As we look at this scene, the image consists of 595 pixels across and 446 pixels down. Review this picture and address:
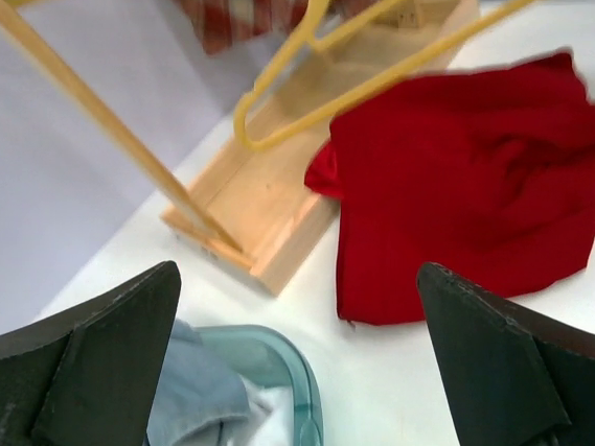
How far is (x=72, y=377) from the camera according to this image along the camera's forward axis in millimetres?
80

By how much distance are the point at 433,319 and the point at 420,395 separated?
278 millimetres

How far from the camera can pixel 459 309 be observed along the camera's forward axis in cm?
11.2

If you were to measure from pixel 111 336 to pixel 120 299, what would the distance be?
0.037 feet

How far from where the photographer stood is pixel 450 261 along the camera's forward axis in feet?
1.33

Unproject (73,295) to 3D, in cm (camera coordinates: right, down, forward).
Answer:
(-37.0, 11.9, 67.9)

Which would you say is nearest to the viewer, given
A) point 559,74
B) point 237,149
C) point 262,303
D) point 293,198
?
point 559,74

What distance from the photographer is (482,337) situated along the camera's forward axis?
0.10 metres

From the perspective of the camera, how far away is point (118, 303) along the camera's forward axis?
0.10 metres

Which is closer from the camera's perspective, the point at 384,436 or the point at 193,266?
the point at 384,436

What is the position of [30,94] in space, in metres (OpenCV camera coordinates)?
(-0.380, -0.183, 0.583)

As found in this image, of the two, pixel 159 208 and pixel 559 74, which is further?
pixel 159 208

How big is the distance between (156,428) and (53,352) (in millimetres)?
296

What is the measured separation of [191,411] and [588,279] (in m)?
0.37

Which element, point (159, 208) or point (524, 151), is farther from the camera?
point (159, 208)

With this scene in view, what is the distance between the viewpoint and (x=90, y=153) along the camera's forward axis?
666 millimetres

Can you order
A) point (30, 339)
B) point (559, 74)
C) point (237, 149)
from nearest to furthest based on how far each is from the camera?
point (30, 339) < point (559, 74) < point (237, 149)

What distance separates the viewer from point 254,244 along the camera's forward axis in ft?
1.86

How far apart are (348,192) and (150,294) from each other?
15.39 inches

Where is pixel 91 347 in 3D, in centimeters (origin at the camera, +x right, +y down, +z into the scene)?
(-4.4, 2.6, 8.7)

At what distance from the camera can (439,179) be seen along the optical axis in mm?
417

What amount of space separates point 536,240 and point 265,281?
0.29m

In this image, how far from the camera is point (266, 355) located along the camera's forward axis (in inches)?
15.04
